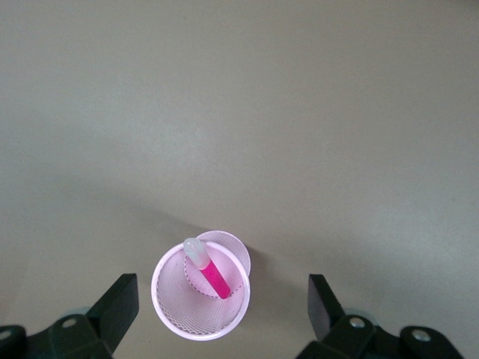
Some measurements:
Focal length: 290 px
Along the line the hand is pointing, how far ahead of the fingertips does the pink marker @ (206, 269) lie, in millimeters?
Something like 105 millimeters.
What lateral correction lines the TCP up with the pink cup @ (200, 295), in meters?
Roughly 0.038 meters left for the pink cup @ (200, 295).
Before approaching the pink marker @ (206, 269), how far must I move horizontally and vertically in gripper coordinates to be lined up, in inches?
In the gripper frame, pointing the fingers straight at the pink marker @ (206, 269) calls for a shift of 0.9 inches left and 1.1 inches down.
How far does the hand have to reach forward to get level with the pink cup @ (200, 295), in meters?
0.169 meters from the fingertips.
